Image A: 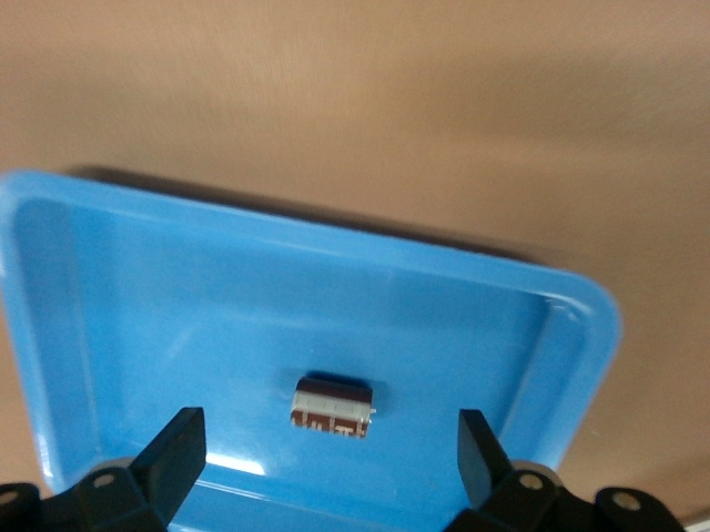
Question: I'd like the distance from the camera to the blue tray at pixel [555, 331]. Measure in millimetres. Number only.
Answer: 237

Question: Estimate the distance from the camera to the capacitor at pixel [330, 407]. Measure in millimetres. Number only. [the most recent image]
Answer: 256

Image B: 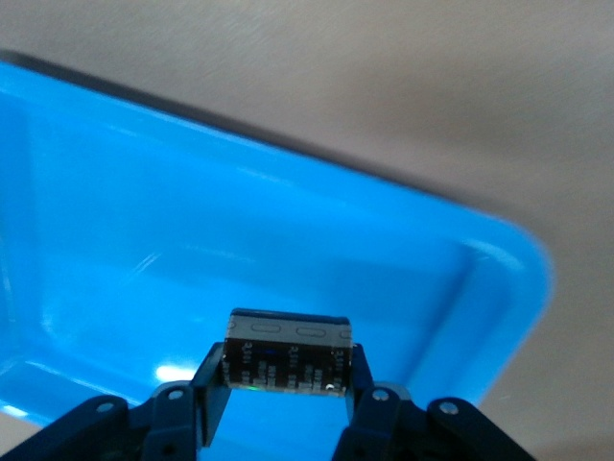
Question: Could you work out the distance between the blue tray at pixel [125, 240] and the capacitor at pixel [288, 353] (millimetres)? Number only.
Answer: 150

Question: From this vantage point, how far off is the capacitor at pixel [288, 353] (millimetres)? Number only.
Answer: 129

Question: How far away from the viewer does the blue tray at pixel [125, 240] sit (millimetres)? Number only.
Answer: 228

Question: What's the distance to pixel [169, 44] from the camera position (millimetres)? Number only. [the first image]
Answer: 208

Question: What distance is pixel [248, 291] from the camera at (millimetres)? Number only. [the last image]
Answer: 226

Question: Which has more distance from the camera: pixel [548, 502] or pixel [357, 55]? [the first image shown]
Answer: pixel [357, 55]

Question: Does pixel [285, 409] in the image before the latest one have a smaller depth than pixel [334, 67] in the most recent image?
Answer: No

